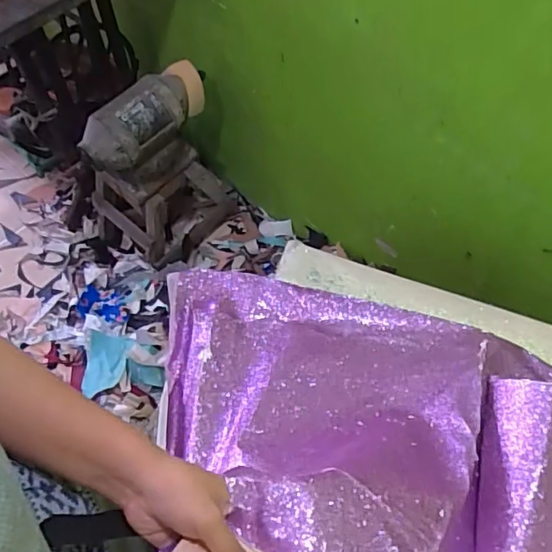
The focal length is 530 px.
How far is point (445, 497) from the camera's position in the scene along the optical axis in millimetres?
412

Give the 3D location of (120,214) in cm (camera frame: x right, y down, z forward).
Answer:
(-39.8, -15.8, 135.4)

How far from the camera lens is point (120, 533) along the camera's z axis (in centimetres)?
39.3

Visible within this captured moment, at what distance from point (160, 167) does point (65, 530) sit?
35.49 inches

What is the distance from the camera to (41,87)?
1208 millimetres

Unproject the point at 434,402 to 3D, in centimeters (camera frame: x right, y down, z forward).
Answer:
(15.2, 12.1, 50.7)

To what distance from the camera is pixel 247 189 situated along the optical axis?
1551mm

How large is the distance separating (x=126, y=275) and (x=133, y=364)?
0.283 meters

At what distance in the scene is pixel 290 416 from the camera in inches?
19.87

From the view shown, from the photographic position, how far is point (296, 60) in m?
1.173

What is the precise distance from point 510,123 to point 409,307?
40.1 cm

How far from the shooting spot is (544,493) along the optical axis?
431mm

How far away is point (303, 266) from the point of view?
0.614m

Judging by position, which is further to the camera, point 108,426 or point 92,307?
point 92,307

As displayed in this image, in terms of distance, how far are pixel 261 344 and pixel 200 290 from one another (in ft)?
0.319

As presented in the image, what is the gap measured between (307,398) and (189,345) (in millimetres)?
142

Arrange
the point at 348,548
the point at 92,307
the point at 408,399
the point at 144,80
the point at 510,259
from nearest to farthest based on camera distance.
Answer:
the point at 348,548
the point at 408,399
the point at 510,259
the point at 144,80
the point at 92,307

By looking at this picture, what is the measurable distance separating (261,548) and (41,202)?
1.492 metres

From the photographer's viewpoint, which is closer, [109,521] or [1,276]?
[109,521]

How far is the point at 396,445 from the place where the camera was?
1.476 ft

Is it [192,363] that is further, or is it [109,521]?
[192,363]

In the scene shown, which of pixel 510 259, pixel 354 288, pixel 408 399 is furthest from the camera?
pixel 510 259

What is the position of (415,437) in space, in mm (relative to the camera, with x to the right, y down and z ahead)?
(123, 142, 465)
